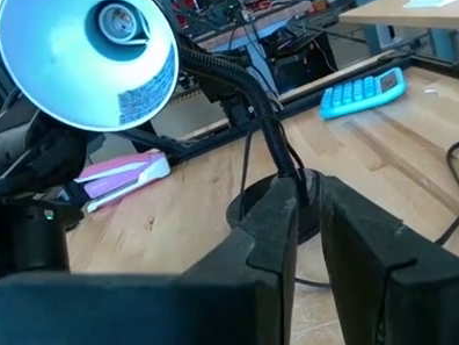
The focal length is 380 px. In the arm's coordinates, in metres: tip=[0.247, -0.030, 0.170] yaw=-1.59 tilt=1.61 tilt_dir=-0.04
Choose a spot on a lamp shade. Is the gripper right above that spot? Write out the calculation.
Lamp shade: pixel (89, 47)
Spot straight below the gripper: below the picture
Gap right in the picture ~ -0.165 m
Gap up in the picture ~ 0.264 m
Picture right, in the arm's axes = (cos(yaw), sin(yaw)) = (cos(-1.59), sin(-1.59)) = (-0.019, -1.000)
Picture up, in the arm's axes = (-sin(yaw), cos(yaw)) = (1.000, -0.019)
Move = gap right * picture right + gap up * picture up = -0.165 * (-0.019, -1.000) + 0.264 * (1.000, -0.019) = (0.267, 0.160) m
New position = tip + move = (0.247, -0.030) + (0.267, 0.160) = (0.514, 0.130) m
Distance to move = sqrt(0.267**2 + 0.160**2) = 0.311 m
Lined up (within 0.02 m)? 0.311 >= 0.02, so no
